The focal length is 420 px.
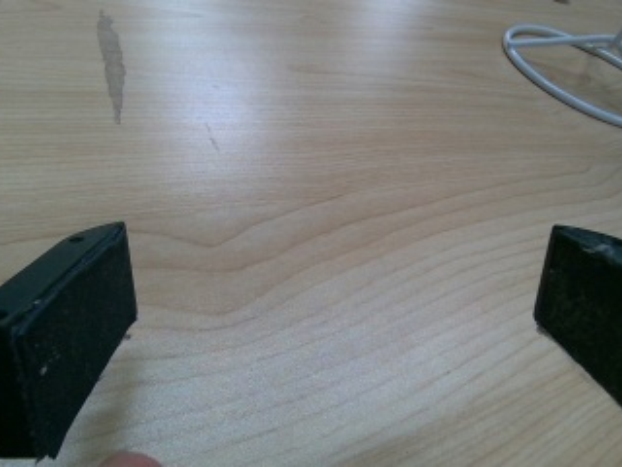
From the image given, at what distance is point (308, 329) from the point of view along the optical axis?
128mm

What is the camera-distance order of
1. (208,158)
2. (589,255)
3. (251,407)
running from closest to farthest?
(589,255) → (251,407) → (208,158)

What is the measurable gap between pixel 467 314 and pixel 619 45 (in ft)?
1.051

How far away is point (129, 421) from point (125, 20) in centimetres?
19.9

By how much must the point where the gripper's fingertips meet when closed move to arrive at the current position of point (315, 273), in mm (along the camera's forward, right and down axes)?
(28, -3, 6)

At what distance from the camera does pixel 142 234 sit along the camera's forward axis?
0.133m

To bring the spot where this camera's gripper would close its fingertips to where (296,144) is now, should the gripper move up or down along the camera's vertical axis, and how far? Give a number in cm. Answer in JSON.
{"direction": "up", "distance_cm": 4.6}

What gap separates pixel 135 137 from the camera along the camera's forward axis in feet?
0.525

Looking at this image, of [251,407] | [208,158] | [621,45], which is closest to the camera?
[251,407]

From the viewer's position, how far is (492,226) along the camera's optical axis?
0.602ft

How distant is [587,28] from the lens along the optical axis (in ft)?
1.410

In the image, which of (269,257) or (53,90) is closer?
(269,257)

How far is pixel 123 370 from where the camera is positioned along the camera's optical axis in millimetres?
106

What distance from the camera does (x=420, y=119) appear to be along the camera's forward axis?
226 millimetres

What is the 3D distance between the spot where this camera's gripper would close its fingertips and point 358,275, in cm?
3.6

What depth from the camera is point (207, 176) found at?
0.157m

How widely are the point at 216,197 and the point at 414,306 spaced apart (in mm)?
79

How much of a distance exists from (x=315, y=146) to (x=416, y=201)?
0.049 metres

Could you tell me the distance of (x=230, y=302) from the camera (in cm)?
12.6

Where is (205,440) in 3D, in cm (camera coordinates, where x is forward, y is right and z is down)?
(10.1, -2.6, 5.0)

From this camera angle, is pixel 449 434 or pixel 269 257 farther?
pixel 269 257

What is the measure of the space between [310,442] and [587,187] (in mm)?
203

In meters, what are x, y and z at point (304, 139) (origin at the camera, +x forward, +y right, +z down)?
(0.187, -0.003, -0.042)

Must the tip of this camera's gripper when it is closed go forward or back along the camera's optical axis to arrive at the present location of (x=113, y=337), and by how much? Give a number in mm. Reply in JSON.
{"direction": "back", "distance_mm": 32}

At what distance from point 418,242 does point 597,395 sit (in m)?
0.076

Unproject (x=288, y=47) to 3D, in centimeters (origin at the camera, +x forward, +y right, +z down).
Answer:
(23.8, -1.3, -10.5)
